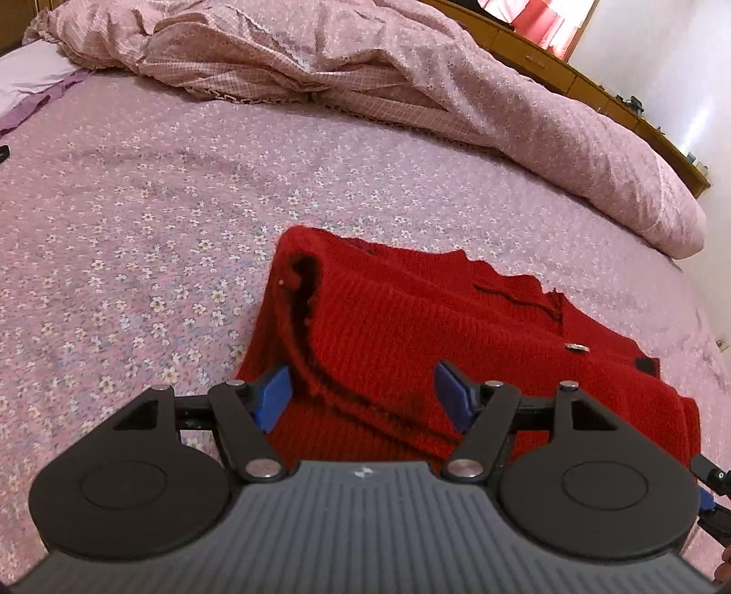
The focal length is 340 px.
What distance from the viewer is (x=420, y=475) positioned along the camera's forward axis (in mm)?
58

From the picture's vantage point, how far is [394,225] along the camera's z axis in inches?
13.82

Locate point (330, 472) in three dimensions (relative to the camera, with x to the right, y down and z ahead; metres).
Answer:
(-0.007, 0.036, 0.059)

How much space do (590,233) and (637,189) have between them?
224mm

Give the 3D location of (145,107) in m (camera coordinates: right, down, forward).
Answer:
(-0.333, -0.272, 0.383)

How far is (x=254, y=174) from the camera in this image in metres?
0.332

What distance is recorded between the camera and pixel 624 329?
0.372 meters

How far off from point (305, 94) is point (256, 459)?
1.864 ft

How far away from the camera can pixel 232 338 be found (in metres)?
0.217

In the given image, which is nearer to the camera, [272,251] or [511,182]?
[272,251]

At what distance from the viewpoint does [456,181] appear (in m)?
0.464

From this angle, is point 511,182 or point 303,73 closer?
point 303,73

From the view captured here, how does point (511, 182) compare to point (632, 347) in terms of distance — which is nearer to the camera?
point (632, 347)

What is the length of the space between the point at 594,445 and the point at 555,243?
1.527ft

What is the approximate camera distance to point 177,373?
188 mm

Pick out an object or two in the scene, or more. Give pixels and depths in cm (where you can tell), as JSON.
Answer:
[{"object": "folded sweater", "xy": [457, 334]}, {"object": "rumpled pink quilt", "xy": [411, 87], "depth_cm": 47.1}, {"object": "flowered pink bedsheet", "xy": [137, 229], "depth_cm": 24.8}]

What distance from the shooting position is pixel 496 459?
64 millimetres

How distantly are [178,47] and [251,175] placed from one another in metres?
0.333
